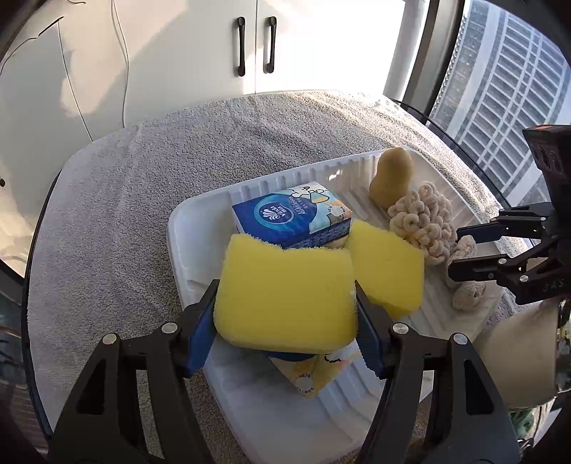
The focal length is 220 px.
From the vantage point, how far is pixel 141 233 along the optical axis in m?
0.169

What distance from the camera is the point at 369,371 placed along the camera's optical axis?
0.119 m

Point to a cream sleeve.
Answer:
(514, 350)

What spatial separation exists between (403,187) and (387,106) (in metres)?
0.314

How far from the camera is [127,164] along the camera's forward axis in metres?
0.222

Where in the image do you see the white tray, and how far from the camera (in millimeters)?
(178,250), 130 millimeters

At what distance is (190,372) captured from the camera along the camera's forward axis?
0.199ft

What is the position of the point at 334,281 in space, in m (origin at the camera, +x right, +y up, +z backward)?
(0.025, -0.026, -0.103)

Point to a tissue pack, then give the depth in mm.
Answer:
(314,371), 98 mm

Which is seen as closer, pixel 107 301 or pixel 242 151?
pixel 107 301

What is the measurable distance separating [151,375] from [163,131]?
0.317 meters

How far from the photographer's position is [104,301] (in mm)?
129

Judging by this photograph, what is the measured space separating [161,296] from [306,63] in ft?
1.648

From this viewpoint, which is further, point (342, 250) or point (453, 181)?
point (453, 181)

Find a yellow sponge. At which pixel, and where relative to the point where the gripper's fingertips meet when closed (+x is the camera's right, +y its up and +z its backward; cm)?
(286, 286), offset (0.1, 0.8, 3.0)

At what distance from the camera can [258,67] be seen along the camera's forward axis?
363 mm

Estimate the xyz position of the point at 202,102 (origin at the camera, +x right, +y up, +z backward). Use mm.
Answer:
(-166, 259, -381)

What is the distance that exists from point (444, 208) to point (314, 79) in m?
0.427

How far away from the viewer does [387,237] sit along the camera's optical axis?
153 mm

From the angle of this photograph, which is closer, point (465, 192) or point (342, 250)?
point (342, 250)

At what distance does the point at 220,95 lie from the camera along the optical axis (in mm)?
385

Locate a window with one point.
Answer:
(500, 89)
